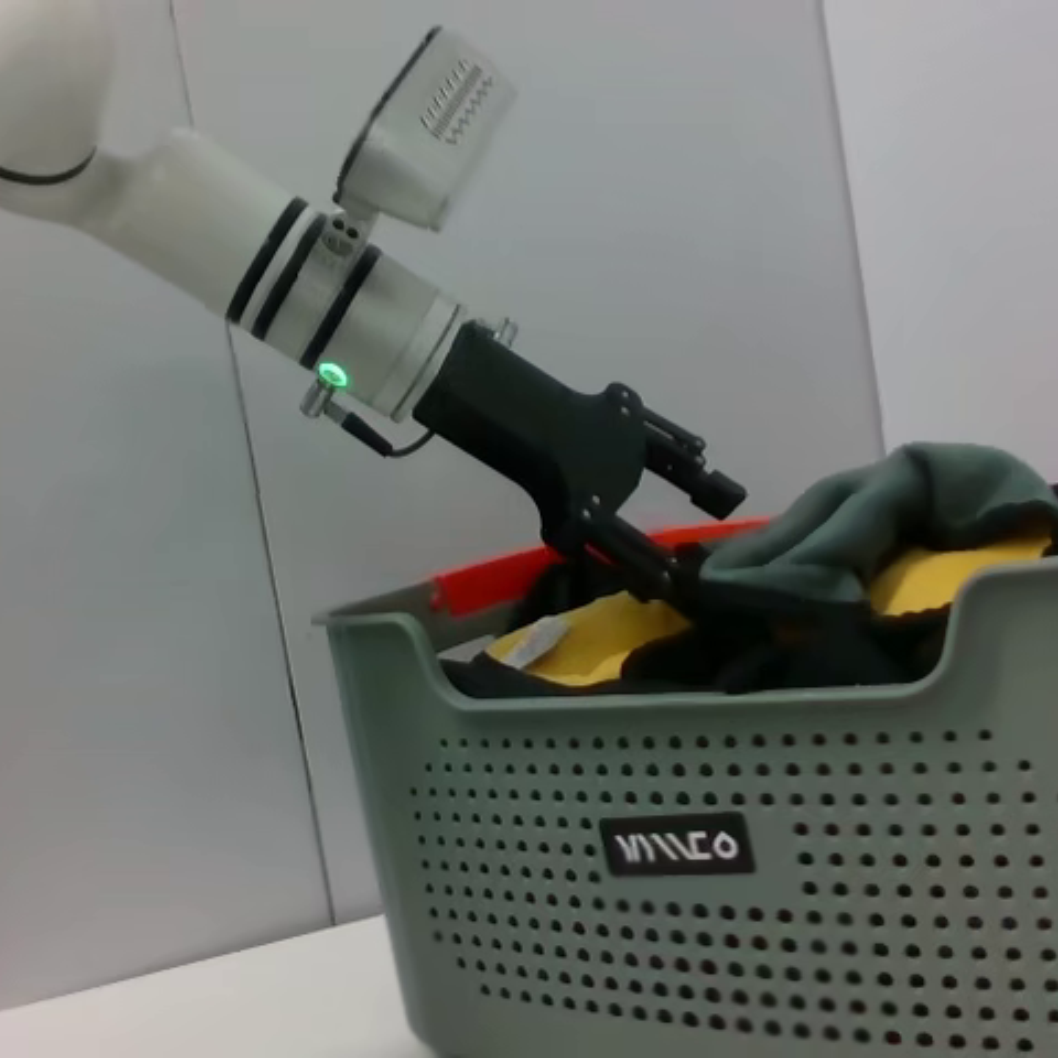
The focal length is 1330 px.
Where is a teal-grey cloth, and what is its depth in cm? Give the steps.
Pixel: (944, 497)
Edge pixels: (701, 578), (1039, 477)
Apparent span = √((1039 - 701)² + (578 - 477)²) = 353 px
Physical span ≈ 12.7 cm
Distance from the camera = focal length × physical span / apparent span = 1330 × 12.7 / 353 = 47.8 cm
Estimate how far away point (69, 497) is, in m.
0.704
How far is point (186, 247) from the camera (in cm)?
49.9
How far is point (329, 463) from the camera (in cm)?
74.0
